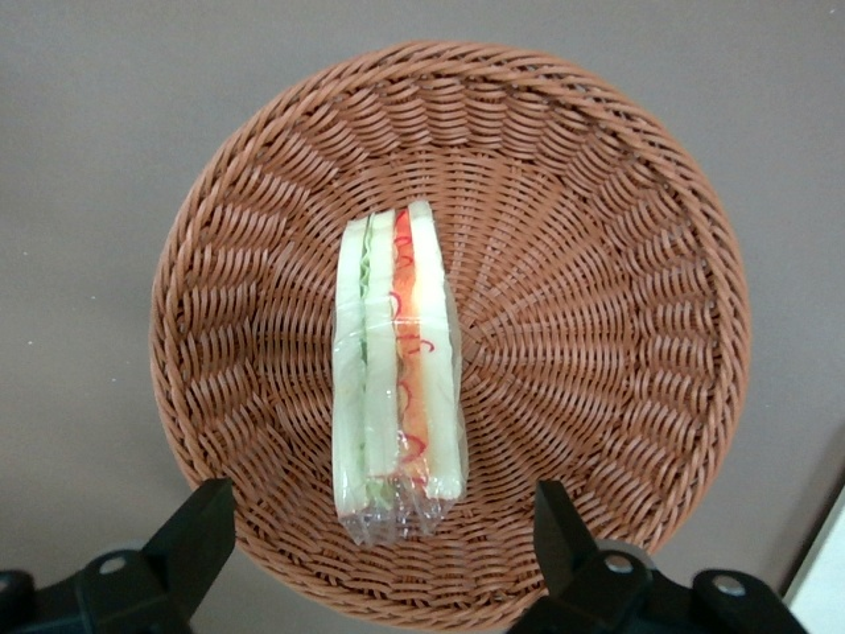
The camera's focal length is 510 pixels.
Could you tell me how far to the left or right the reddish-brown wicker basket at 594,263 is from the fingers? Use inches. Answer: Probably 4.2 inches right.
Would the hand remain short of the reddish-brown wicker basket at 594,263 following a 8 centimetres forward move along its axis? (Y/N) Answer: Y
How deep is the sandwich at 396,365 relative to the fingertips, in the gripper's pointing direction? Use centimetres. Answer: Roughly 4.6 centimetres ahead of the tips.
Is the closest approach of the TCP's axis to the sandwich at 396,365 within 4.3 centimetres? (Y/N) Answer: Y
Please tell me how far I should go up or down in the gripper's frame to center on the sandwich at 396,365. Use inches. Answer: Move 1.1 inches up.
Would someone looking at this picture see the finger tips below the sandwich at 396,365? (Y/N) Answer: Y.
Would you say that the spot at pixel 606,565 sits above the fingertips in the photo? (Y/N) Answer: N.
